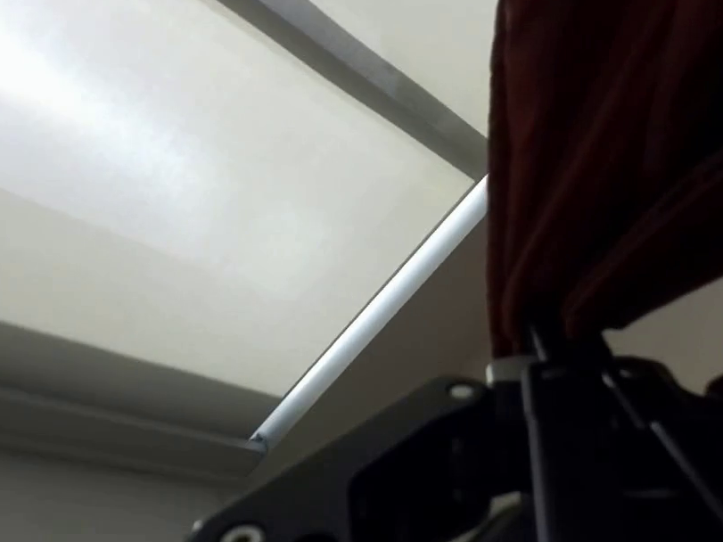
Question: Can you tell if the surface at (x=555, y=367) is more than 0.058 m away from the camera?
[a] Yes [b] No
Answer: a

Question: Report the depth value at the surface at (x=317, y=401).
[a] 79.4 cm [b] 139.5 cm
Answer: b

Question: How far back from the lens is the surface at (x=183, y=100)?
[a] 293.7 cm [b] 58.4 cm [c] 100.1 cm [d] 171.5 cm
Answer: c

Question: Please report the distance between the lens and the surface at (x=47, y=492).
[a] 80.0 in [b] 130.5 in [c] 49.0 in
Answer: c

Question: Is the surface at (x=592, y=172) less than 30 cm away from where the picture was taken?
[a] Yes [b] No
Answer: a

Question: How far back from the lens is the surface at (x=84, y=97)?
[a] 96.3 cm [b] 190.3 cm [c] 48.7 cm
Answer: a

